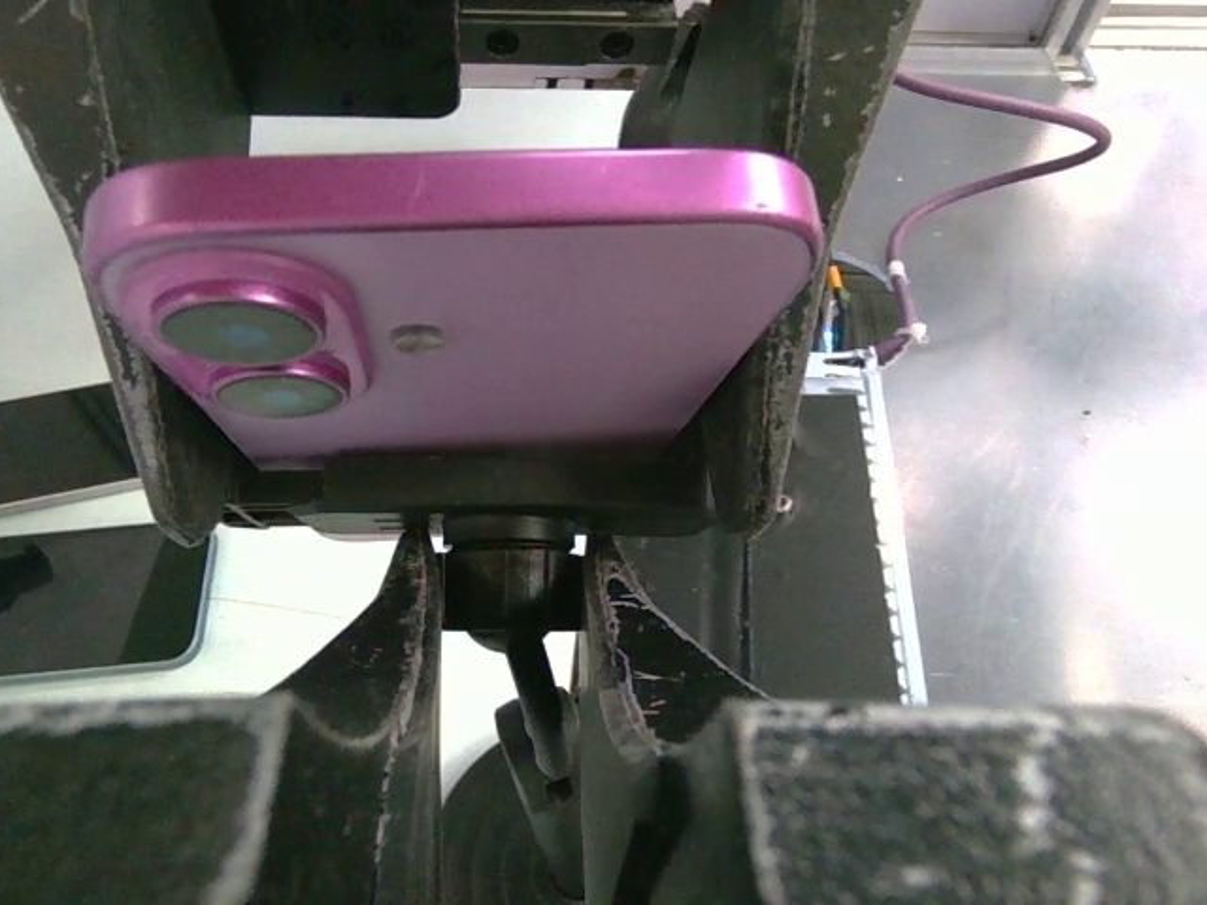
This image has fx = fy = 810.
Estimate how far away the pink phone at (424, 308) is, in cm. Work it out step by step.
Physical size ≈ 6.6 cm
Opposite edges: (109, 317), (790, 299)
Apparent size = √((790 - 109)² + (317 - 299)²) = 681 px
Depth = focal length · physical size / apparent size = 810 · 6.6 / 681 = 7.9 cm
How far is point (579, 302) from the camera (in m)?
0.080
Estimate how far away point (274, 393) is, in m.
0.090
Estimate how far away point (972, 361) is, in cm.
42.0
